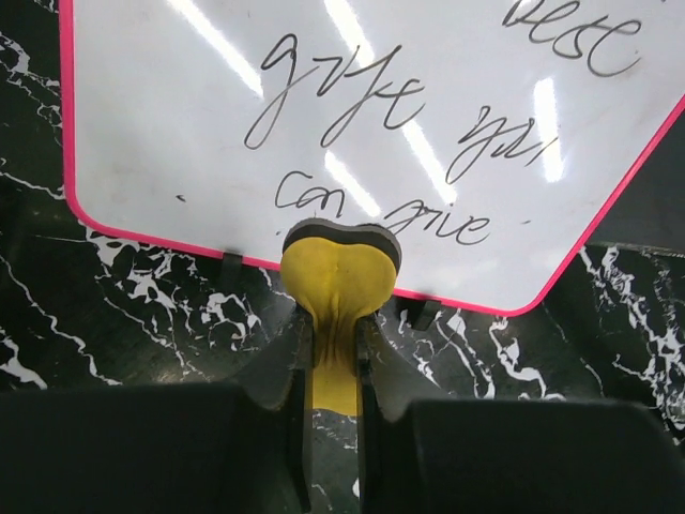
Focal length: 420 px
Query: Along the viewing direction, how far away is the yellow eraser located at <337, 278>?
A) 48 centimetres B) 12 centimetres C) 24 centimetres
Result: B
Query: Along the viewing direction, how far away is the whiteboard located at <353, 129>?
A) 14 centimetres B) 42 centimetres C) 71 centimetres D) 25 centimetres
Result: D
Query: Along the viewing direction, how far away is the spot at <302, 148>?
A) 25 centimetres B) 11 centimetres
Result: A
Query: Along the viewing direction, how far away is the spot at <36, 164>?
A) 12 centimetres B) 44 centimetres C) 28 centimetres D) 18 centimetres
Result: C
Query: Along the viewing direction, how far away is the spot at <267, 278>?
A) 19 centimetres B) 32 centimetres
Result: B
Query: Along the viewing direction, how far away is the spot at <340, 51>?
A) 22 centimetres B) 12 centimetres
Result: A
